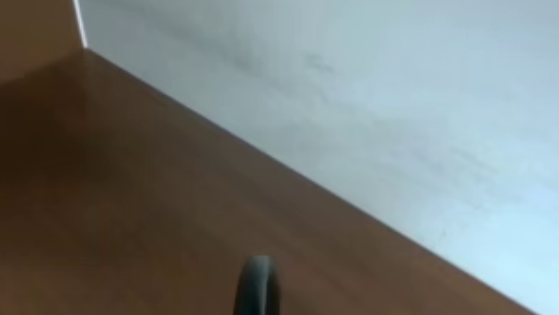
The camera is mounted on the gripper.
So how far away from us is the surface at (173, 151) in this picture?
approximately 83.1 centimetres
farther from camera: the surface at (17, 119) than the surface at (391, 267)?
yes
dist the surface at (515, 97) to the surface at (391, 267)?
approximately 24.1 centimetres
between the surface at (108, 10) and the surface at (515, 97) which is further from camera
the surface at (108, 10)
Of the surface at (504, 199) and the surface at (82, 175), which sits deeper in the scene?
the surface at (82, 175)
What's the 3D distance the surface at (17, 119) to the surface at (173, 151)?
approximately 25.5 centimetres
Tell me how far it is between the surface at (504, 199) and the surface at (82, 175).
approximately 52.0 centimetres
